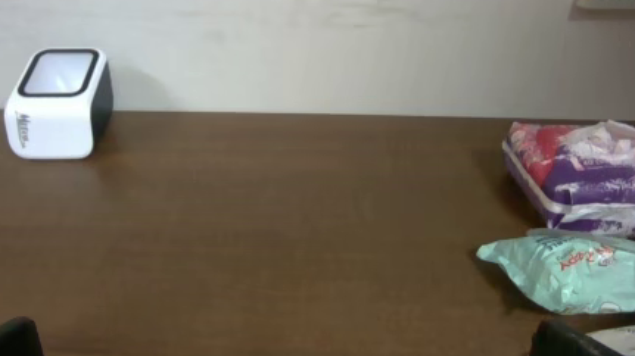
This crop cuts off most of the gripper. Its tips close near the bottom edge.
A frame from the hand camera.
**Question:** After a 30 centimetres push forward along its pointing axis, is the end effector still shy of the packet located at x=585, y=274? (Y/N)
**Answer:** N.

**Question:** Please say if the packet located at x=585, y=274 is on the left or right of the tool.
**Answer:** The packet located at x=585, y=274? right.

